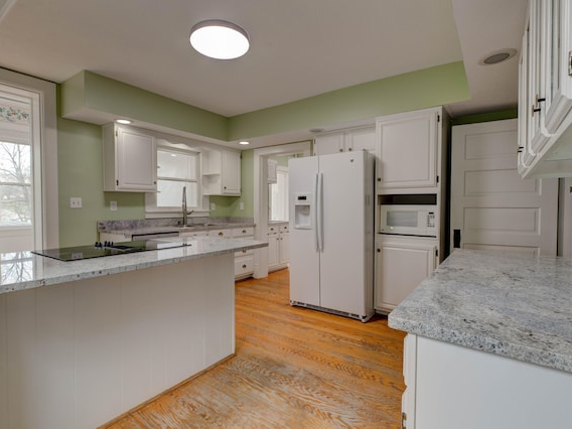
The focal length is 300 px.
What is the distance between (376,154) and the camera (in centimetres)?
320

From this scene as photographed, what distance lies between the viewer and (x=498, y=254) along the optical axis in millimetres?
2027

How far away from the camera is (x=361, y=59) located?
2693 mm

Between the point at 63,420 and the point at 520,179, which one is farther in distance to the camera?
the point at 520,179

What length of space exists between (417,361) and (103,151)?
12.3ft

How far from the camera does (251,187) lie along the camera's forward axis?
16.1 ft

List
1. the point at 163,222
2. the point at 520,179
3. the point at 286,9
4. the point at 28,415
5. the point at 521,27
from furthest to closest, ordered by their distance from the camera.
the point at 163,222 > the point at 520,179 > the point at 286,9 > the point at 521,27 > the point at 28,415

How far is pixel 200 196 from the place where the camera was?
15.3 ft

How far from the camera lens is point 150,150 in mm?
3602

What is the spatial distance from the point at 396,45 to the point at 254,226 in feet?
10.3

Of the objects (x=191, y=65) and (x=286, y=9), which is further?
(x=191, y=65)

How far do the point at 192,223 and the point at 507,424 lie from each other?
425 centimetres

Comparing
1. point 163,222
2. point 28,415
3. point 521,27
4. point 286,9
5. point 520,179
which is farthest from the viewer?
point 163,222

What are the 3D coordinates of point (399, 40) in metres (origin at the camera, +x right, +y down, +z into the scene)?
(0.89, -1.37, 2.39)

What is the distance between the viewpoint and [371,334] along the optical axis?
279 centimetres

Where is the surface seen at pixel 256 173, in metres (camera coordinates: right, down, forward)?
(-0.49, -0.66, 4.81)

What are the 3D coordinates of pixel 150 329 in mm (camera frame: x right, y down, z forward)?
(-816, 693, 1761)

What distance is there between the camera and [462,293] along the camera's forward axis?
1.08m

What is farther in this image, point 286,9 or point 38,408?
point 286,9

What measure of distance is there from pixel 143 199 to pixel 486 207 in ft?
12.8

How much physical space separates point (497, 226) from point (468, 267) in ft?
5.41

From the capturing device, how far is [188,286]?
1.97 meters

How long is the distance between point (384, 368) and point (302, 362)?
0.59m
